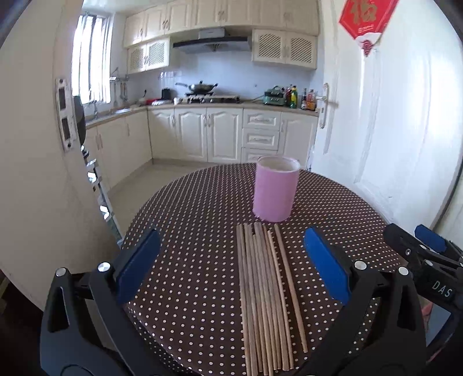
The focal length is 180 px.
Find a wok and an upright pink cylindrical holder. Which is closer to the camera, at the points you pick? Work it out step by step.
Wok: pixel (200, 86), depth ≈ 190.8 cm
Upright pink cylindrical holder: pixel (275, 189), depth ≈ 29.8 cm
Comparison: 29.8 < 190.8
Closer to the camera: upright pink cylindrical holder
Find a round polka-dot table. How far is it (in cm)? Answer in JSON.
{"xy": [191, 219], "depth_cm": 33.3}
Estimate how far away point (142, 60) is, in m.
1.821
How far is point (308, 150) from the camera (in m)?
1.816
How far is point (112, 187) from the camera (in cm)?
149.3
